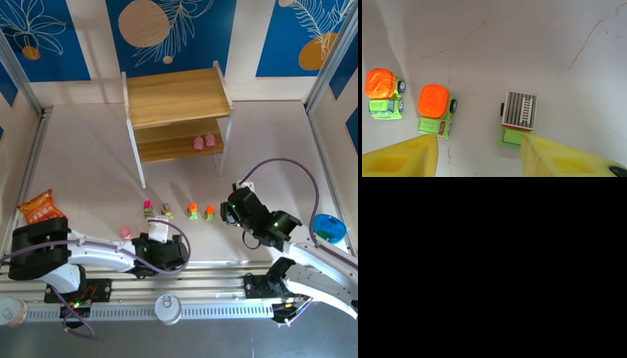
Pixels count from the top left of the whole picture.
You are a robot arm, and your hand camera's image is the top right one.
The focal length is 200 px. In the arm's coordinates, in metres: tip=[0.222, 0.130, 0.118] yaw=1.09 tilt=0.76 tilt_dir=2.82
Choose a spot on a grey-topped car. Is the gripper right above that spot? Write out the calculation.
Grey-topped car: pixel (519, 115)
Spot straight below the gripper: (495, 137)
Offset right in the picture ≈ 0.022 m
Offset up in the picture ≈ 0.018 m
Picture right, in the arm's axes = (cos(yaw), sin(yaw)) = (cos(1.09), sin(1.09)) = (0.462, 0.887)
Picture up, in the arm's axes = (-sin(yaw), cos(yaw)) = (-0.887, 0.462)
Move = offset right × picture right + offset up × picture up = 0.022 × (0.462, 0.887) + 0.018 × (-0.887, 0.462) = (-0.006, 0.028) m
Target = tip + move = (0.222, 0.130) + (-0.006, 0.028) = (0.216, 0.158) m
Length of the move = √((-0.006)² + 0.028²) = 0.029 m
Lined up (within 0.02 m)? 0.029 ≥ 0.02, so no
